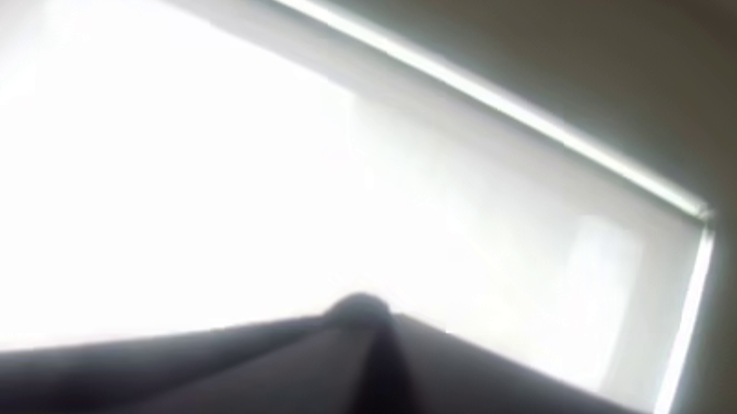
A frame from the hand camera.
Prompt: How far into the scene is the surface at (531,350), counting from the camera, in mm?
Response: Roughly 866 millimeters.

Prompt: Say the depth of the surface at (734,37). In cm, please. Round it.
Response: That's 100 centimeters.

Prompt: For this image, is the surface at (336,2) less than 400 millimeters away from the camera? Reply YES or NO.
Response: NO

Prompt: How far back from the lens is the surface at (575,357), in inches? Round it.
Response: 34 inches from the camera.

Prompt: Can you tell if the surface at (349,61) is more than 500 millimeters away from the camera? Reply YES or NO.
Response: YES

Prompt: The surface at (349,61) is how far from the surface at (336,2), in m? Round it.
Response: My estimate is 0.10 meters.

